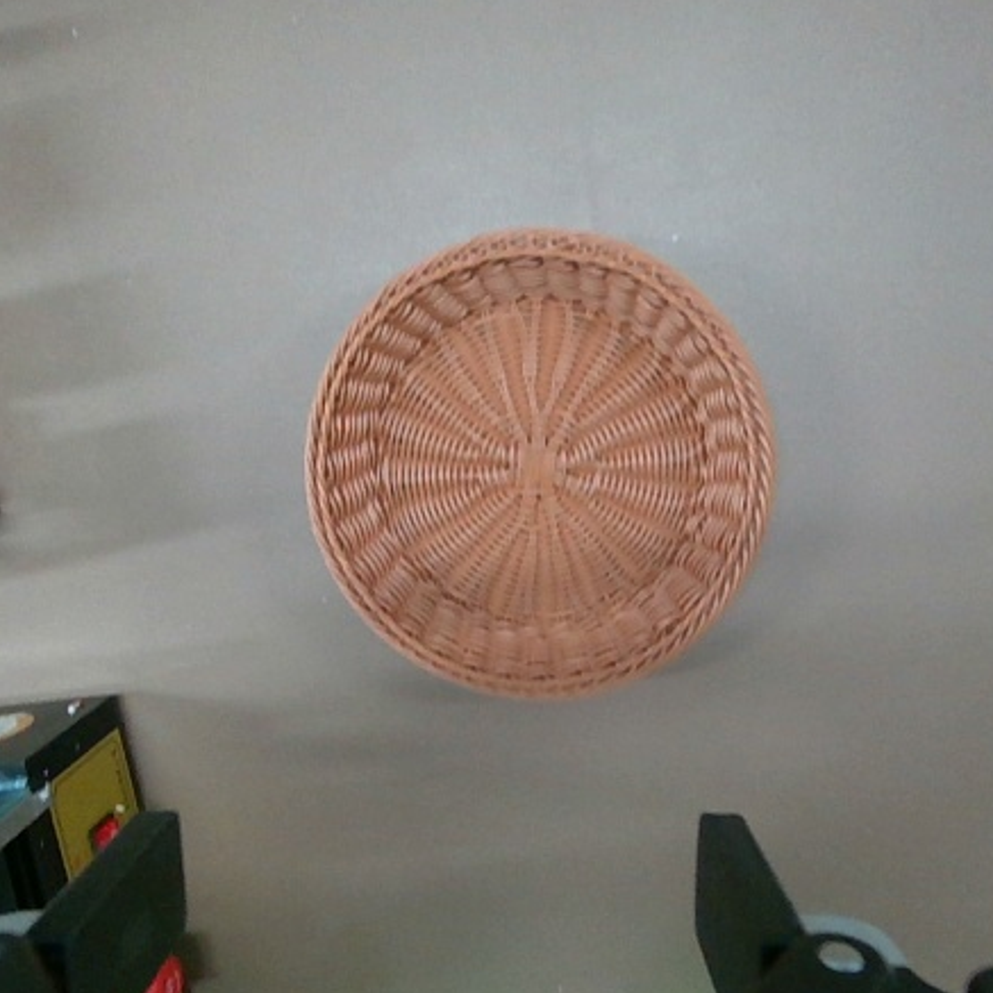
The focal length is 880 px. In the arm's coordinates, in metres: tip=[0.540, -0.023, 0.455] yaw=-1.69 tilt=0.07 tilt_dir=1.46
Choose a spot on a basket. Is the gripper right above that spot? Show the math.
Basket: at (539, 455)
Where the gripper would land: (537, 513)
Gap right in the image ≈ 0.001 m
Gap up in the image ≈ 0.039 m
Image right, in the arm's axes = (cos(yaw), sin(yaw)) = (cos(-1.69), sin(-1.69)) = (-0.119, -0.993)
Image up, in the arm's axes = (-sin(yaw), cos(yaw)) = (0.993, -0.119)
Move = gap right · image right + gap up · image up = 0.001 · (-0.119, -0.993) + 0.039 · (0.993, -0.119) = (0.039, -0.006) m
Goal = tip + move = (0.540, -0.023) + (0.039, -0.006) = (0.579, -0.029) m
Distance to move = √(0.039² + (-0.006)²) = 0.039 m
Lined up (within 0.02 m)? 0.039 ≥ 0.02, so no
